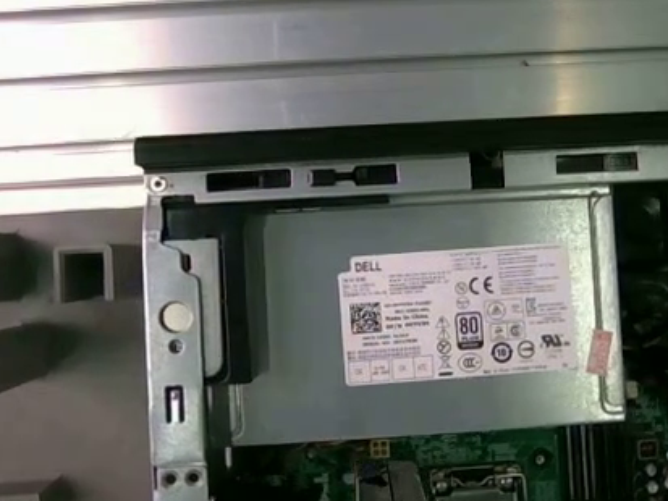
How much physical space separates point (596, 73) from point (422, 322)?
0.24m

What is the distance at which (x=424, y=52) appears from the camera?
371 millimetres

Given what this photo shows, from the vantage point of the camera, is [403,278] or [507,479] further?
[507,479]

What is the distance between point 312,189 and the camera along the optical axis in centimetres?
20.3

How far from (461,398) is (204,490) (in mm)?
86

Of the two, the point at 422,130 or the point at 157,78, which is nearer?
the point at 422,130

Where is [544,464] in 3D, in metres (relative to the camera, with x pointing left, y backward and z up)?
(-0.116, -0.350, -0.118)

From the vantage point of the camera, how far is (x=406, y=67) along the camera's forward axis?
0.37 meters

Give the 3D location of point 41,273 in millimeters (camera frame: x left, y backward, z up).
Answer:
(166, -366, -13)

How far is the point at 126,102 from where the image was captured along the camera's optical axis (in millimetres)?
371

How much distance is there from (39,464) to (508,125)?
318 millimetres

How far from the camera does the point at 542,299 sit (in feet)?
0.69

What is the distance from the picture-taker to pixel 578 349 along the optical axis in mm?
211

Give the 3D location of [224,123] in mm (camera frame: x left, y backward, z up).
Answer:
(63, -371, 74)

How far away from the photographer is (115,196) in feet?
1.22

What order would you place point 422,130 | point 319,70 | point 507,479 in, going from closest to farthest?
point 422,130, point 507,479, point 319,70

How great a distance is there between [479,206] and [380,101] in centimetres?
17.6

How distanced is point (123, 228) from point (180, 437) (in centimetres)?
19.7

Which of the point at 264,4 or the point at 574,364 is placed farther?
the point at 264,4

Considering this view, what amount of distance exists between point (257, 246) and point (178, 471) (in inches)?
2.89

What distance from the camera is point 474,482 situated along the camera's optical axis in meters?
0.35

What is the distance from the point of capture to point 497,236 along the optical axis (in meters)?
0.21

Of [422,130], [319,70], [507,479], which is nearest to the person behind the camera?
[422,130]
